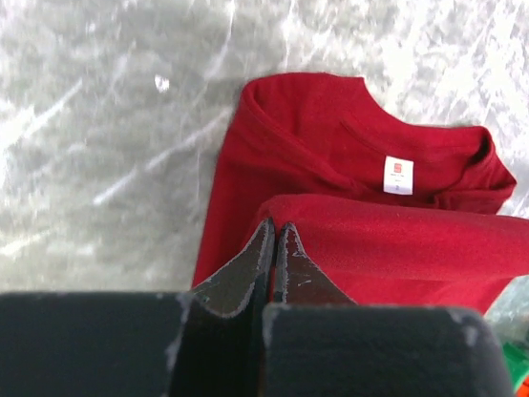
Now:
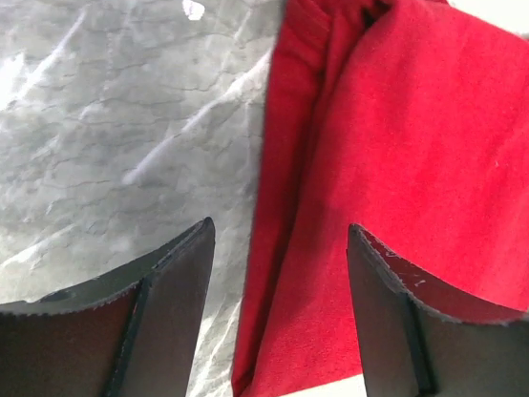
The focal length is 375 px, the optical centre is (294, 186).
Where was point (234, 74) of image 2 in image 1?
[190, 130]
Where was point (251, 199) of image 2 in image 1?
[198, 227]
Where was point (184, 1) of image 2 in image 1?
[156, 76]
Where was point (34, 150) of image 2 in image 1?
[30, 172]
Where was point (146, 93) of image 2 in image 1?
[120, 139]
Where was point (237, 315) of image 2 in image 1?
hidden
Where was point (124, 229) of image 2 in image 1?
[90, 238]
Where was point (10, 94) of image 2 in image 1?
[19, 133]
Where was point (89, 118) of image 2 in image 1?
[74, 153]
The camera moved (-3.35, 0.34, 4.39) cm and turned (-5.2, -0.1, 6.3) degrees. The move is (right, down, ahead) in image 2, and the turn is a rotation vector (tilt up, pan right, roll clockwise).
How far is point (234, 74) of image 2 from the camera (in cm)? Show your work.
In image 1: (190, 130)
Lens distortion: small
Without the rotation = (190, 130) rotated by (5.2, 0.1, -6.3) degrees = (182, 107)
Parallax in x = 182 - 234 = -52 px
Pixels from centre = 182 - 294 = -112 px
Depth = (focal length * move right - pixels from centre * move ahead) / parallax = (375 * (-3.35) - (-112) * 4.39) / (-52) = (-1256.25 - (-491.68)) / (-52) = -764.57 / (-52) = 14.7 cm
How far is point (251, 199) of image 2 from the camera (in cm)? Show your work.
In image 1: (198, 227)
Lens distortion: small
Without the rotation = (198, 227) rotated by (5.2, 0.1, -6.3) degrees = (203, 203)
Parallax in x = 203 - 251 = -48 px
Pixels from centre = 203 - 294 = -91 px
Depth = (focal length * move right - pixels from centre * move ahead) / parallax = (375 * (-3.35) - (-91) * 4.39) / (-48) = (-1256.25 - (-399.49)) / (-48) = -856.76 / (-48) = 17.8 cm
